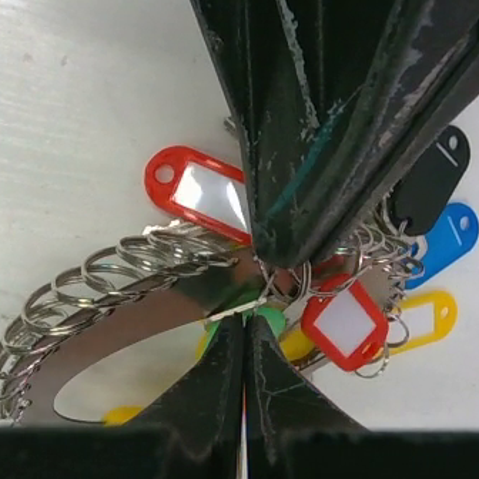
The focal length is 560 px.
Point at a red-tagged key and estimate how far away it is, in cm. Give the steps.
Position in the image: (190, 184)
Edge pixels: (191, 220), (216, 160)
Size in the image = √((216 − 191)² + (220 − 160)²) = 65 px
Physical size ≈ 2.1 cm
Distance = focal length × physical size ÷ size in the image = 560 × 2.1 ÷ 65 = 18.1 cm
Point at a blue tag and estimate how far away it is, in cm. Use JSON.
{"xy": [454, 234], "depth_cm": 22.6}
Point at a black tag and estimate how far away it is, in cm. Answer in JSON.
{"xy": [421, 194], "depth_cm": 21.2}
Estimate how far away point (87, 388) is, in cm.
19.0
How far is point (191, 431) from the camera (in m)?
0.07
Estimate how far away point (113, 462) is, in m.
0.03
